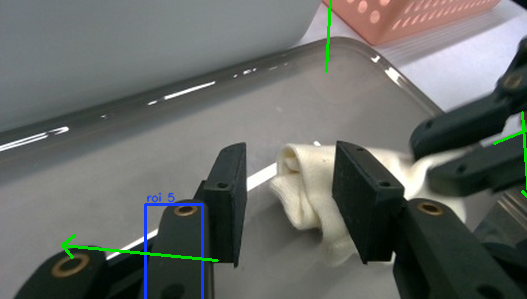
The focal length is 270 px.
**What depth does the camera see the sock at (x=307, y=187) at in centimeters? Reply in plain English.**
The distance from the camera to the sock at (x=307, y=187) is 11.2 centimeters.

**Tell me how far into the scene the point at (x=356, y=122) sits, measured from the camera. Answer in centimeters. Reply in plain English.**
The distance between the camera and the point at (x=356, y=122) comes out to 18.4 centimeters.

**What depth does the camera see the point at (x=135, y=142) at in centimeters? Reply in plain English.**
From the viewpoint of this photo, the point at (x=135, y=142) is 13.8 centimeters away.

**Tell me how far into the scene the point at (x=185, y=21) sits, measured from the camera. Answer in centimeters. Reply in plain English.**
The distance between the camera and the point at (x=185, y=21) comes out to 12.9 centimeters.

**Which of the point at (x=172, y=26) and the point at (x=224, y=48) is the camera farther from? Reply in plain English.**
Of the pair the point at (x=172, y=26) and the point at (x=224, y=48), the one farther out is the point at (x=224, y=48).

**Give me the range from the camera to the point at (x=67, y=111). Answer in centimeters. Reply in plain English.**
By my estimate, the point at (x=67, y=111) is 13.0 centimeters from the camera.

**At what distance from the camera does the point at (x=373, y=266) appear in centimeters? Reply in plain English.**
The distance between the lens and the point at (x=373, y=266) is 13.1 centimeters.

